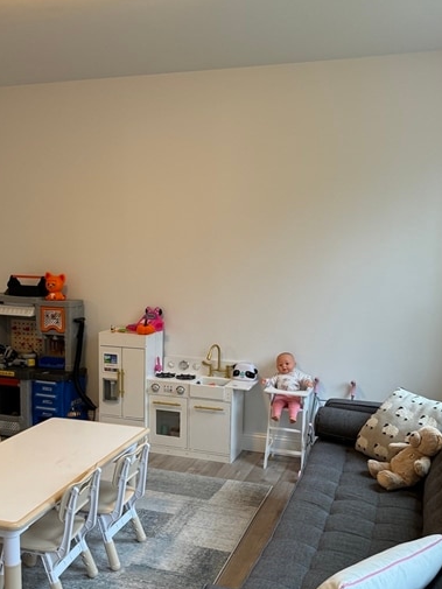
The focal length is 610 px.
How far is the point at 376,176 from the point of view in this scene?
4.24m

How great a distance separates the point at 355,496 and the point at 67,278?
3.13 meters

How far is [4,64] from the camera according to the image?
436 cm

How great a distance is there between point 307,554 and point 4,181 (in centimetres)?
408

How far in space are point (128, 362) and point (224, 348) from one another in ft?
2.40

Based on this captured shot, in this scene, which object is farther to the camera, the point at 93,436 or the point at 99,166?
the point at 99,166

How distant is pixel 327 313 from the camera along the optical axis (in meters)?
4.38

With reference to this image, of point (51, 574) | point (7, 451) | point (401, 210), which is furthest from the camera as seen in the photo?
point (401, 210)

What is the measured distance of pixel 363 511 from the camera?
264 centimetres

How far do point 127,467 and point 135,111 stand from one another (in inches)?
115

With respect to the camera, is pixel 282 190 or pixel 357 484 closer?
pixel 357 484

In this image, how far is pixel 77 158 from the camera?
16.1 ft

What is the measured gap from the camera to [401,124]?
4.17 meters

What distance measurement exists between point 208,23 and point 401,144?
4.96 ft

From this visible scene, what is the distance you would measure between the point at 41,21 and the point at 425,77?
7.86 feet

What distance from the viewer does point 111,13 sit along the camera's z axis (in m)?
3.37

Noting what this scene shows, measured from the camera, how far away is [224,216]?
4578mm

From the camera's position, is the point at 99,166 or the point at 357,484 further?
the point at 99,166

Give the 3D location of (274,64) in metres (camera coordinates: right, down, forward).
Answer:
(0.37, -1.58, 4.36)

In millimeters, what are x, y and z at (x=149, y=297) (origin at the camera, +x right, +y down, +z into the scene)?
(-563, 30, 4819)

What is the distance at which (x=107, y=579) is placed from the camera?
2757 mm

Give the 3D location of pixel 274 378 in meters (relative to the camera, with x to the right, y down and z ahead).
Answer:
(0.38, 0.59, 4.31)

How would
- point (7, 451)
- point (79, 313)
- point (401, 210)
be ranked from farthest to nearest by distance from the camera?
point (79, 313)
point (401, 210)
point (7, 451)
